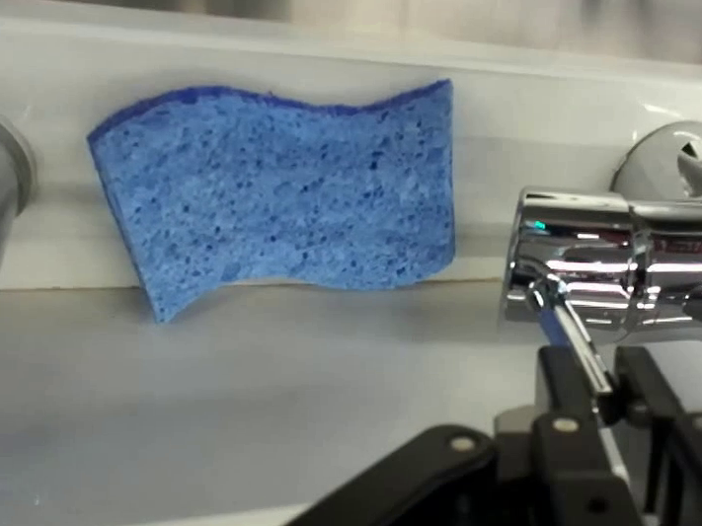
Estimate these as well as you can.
Find the distance between the blue sponge and the camera. Give it in cm. Leave out the unit.
23.1

Is the blue sponge small enough across to fit a 9.5 centimeters opening? Reply YES or NO.
YES

Please, the length of the blue sponge in cm? Leave out the unit.
10.4

